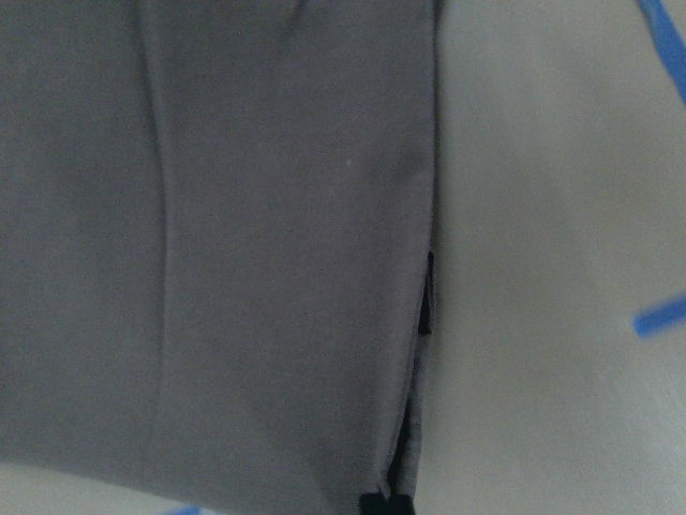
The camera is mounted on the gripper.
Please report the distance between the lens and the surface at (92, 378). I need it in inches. The surface at (92, 378) sits about 10.1 inches away.
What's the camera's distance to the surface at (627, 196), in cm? 20.1 centimeters.
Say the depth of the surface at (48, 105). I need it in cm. Depth: 25.6 centimeters.
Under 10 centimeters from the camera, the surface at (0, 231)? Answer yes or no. no
